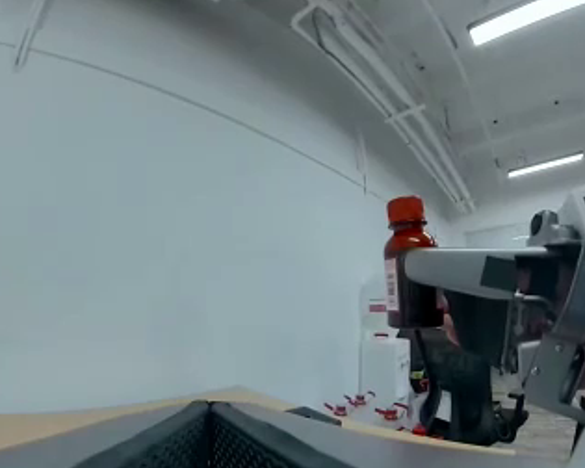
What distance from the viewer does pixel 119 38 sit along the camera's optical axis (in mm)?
1067

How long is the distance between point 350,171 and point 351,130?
0.54 meters

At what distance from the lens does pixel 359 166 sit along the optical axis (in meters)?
2.68

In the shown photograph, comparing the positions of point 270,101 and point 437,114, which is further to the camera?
point 437,114

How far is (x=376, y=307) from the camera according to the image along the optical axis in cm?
213.2

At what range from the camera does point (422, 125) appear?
2698mm

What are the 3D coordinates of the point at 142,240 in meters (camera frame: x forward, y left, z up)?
(0.970, 0.573, -0.017)

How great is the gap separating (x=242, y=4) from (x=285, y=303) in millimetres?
2278

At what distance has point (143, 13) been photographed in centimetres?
120.5

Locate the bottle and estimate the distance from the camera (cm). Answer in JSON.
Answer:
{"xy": [400, 247], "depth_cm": 22.6}

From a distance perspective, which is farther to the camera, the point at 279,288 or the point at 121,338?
the point at 279,288

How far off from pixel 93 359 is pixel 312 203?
5.211 feet

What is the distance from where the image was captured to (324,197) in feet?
6.80

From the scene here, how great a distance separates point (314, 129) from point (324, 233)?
839mm

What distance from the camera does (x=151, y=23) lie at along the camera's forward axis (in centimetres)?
123.3

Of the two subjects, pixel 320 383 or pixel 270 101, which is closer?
pixel 320 383

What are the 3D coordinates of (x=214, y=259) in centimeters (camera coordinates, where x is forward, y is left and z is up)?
(122.4, 34.7, -11.2)

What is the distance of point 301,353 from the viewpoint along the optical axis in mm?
1569
